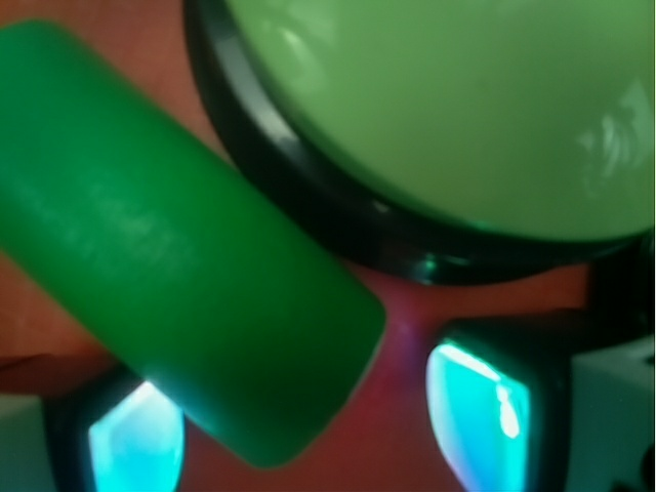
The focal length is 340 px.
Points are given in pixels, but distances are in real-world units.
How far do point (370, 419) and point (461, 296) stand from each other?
0.037 meters

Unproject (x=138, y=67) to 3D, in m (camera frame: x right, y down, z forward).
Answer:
(-0.038, -0.041, 0.071)

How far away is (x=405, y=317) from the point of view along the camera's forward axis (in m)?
0.077

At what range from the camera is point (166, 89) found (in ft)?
0.236

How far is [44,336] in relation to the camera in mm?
77

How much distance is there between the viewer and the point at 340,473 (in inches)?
3.20

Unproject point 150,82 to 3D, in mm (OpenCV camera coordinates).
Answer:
(-36, -37, 72)

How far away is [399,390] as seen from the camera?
0.264 ft

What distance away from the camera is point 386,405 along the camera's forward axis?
3.18 inches

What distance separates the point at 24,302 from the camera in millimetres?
75

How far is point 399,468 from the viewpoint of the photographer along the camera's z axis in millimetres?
83

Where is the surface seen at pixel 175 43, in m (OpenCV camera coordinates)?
(-0.030, -0.045, 0.071)

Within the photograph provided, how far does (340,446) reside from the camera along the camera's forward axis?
0.265 ft
